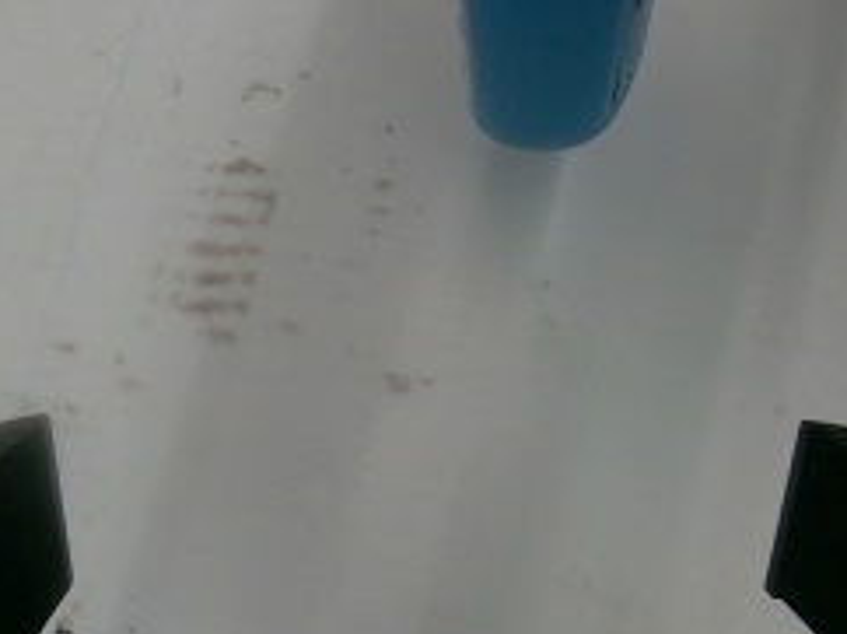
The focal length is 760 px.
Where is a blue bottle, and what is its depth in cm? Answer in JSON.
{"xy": [554, 47], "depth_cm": 19.0}
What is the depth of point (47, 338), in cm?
28.5
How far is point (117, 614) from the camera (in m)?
0.259
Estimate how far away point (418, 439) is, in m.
0.256
